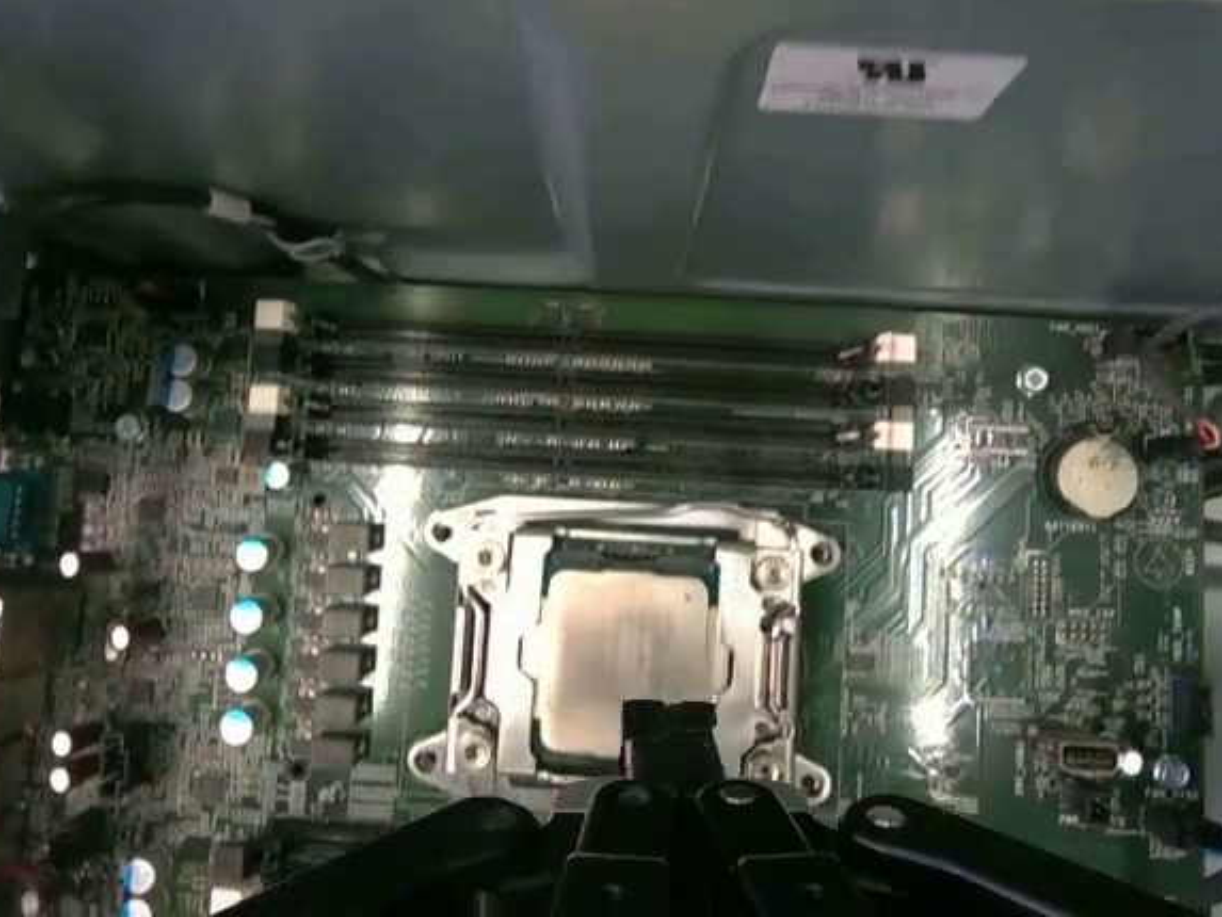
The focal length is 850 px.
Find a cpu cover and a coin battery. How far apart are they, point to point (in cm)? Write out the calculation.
Cpu cover: pixel (493, 630), depth ~ 20.4 cm
Coin battery: pixel (1092, 472), depth ~ 20.5 cm
Gap in the image plane ~ 15.1 cm
Depth gap = 20.5 - 20.4 = 0.1 cm
Straight-line distance = sqrt(gap in the image plane**2 + depth gap**2) = sqrt(15.1**2 + 0.1**2) = 15.1 cm
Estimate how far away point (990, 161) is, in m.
0.130
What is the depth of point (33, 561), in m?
0.210
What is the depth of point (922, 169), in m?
0.134
